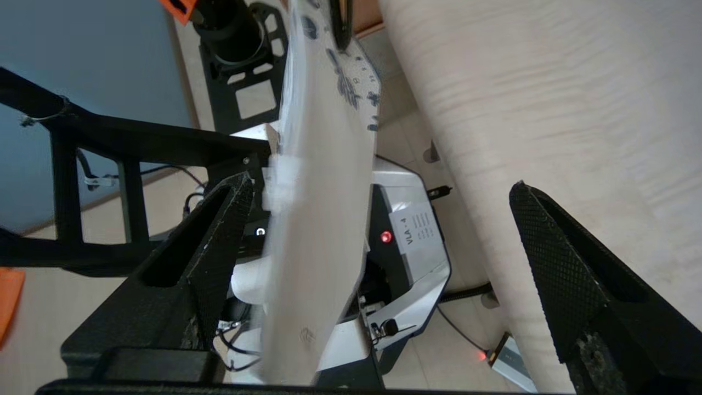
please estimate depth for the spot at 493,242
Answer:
Somewhere near 0.30 metres.
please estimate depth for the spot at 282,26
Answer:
Somewhere near 0.58 metres.
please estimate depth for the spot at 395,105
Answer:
Somewhere near 1.15 metres.
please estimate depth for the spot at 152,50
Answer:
Somewhere near 1.11 metres.
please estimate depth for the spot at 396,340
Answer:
Somewhere near 0.70 metres.
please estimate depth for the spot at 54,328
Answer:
Somewhere near 1.31 metres.
